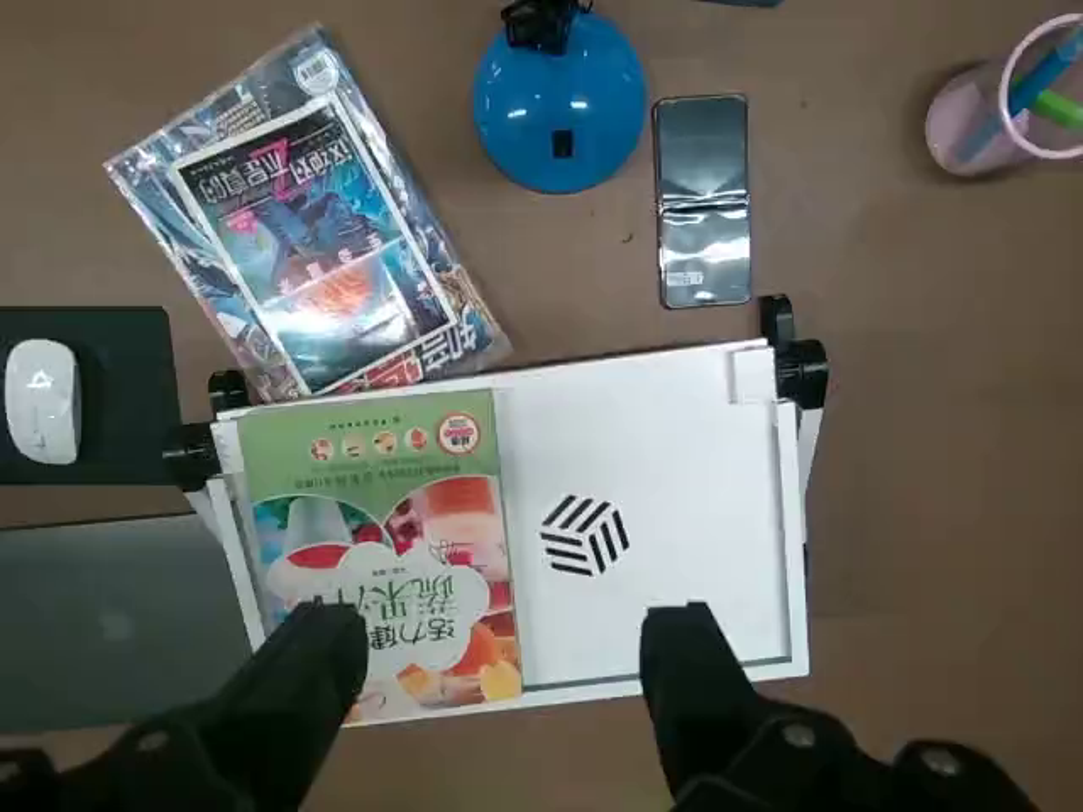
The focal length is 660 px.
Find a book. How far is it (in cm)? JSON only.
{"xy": [374, 494], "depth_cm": 46.4}
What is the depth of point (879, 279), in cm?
55.4
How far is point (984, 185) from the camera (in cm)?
53.7
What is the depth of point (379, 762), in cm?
66.2
